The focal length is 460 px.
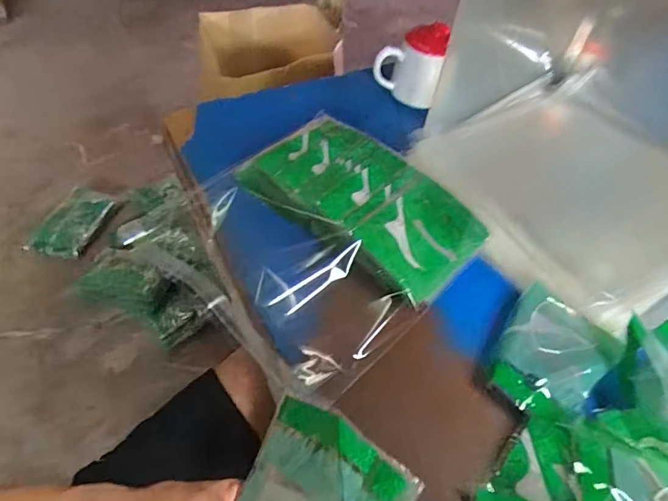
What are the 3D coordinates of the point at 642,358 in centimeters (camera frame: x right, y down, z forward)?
(27.9, 9.8, 41.7)

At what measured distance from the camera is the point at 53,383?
1162mm

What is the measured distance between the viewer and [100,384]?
3.873ft

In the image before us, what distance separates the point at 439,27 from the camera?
623 mm

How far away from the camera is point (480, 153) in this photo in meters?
0.68

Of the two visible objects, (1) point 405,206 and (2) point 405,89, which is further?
(2) point 405,89

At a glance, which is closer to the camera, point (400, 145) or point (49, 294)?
point (400, 145)

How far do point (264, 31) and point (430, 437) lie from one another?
101.6cm

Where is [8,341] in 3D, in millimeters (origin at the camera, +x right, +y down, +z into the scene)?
(-873, 243, 1240)

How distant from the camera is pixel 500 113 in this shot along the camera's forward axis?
2.213 feet

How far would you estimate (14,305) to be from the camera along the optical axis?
51.24 inches

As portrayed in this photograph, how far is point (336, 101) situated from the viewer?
0.72m

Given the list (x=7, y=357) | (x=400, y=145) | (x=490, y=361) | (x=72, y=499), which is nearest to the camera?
(x=72, y=499)

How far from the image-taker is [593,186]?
2.343 ft

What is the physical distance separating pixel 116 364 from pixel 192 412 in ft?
2.69

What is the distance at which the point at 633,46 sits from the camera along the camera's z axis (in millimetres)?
633

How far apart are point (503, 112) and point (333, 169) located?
0.30m

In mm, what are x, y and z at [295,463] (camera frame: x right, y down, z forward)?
(-29, 160, 346)

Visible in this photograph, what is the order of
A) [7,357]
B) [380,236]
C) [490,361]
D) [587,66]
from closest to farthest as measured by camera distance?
[490,361] → [380,236] → [587,66] → [7,357]

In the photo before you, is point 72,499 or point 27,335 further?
point 27,335

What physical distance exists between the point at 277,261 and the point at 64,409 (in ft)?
3.17

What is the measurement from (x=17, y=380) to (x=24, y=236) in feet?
1.61

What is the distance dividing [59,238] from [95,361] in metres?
0.46
